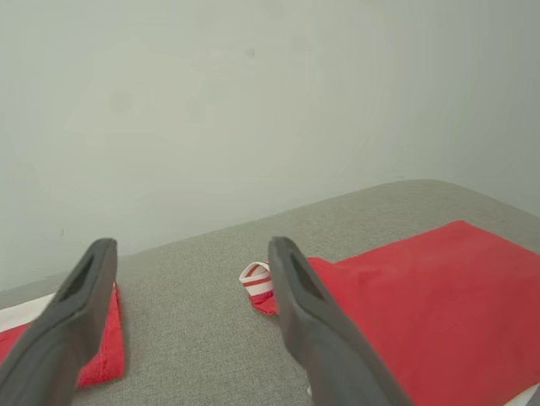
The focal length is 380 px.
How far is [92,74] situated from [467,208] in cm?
51.9

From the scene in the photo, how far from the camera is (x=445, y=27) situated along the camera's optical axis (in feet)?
2.164

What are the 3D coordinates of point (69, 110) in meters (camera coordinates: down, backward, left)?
(-0.139, -0.535, 0.298)

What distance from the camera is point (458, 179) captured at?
77.3 centimetres

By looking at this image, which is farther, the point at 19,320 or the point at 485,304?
the point at 19,320

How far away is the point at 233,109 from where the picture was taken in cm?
60.5

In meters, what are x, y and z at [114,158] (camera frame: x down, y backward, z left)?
(-0.070, -0.576, 0.244)

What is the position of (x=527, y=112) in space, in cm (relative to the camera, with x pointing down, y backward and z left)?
(-16.3, -76.1, -45.8)

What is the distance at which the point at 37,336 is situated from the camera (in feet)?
0.218

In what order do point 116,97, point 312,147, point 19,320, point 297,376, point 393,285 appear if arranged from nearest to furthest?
point 297,376
point 393,285
point 19,320
point 116,97
point 312,147

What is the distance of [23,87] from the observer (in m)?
0.507

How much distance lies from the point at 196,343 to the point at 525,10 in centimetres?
74.9

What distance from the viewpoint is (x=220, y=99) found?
59.5 centimetres

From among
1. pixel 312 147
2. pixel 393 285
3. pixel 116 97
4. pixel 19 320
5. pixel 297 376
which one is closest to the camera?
pixel 297 376

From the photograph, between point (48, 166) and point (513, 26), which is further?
point (513, 26)

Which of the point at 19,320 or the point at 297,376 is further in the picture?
the point at 19,320

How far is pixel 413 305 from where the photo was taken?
0.274m

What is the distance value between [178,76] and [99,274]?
1.746 ft

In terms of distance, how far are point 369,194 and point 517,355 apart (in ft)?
0.981

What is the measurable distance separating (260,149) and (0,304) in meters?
0.435

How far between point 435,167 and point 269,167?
1.019ft

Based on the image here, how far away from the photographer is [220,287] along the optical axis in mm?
357

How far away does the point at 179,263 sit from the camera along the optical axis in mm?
414
